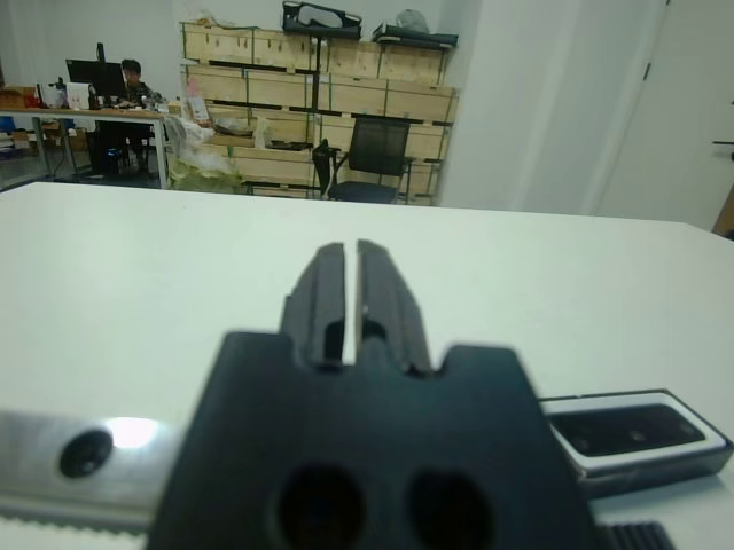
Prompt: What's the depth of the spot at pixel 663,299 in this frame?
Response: Around 15.2 in.

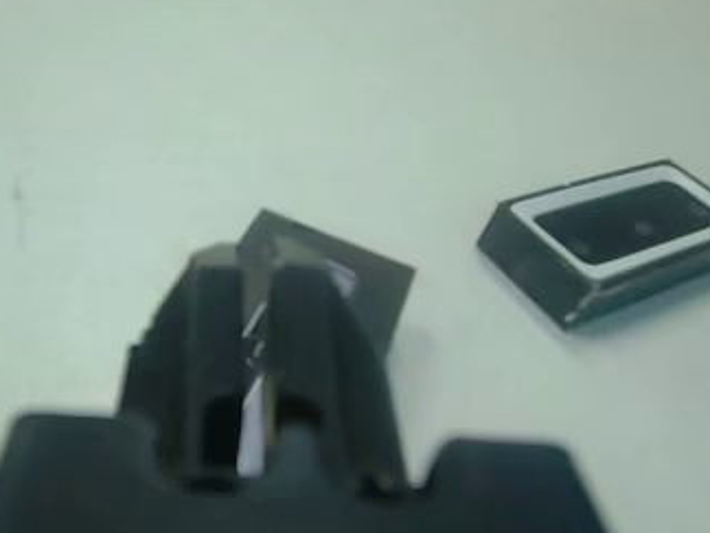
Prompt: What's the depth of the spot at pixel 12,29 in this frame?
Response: Around 11.7 in.

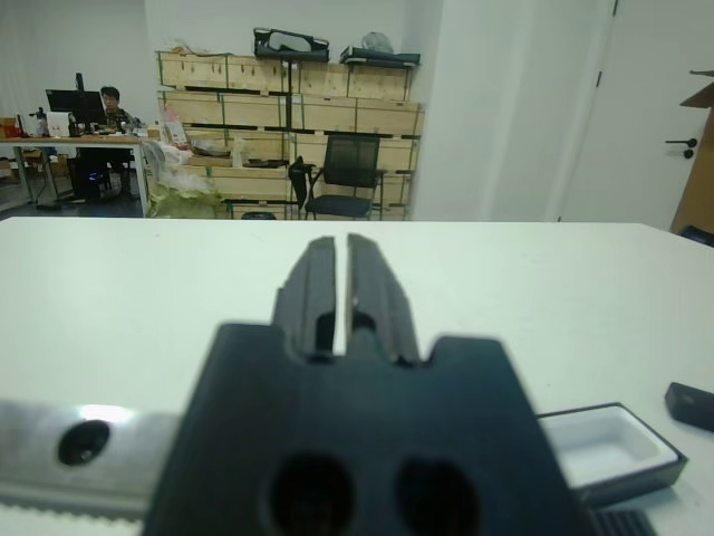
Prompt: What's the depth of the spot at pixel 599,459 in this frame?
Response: Around 7.6 in.

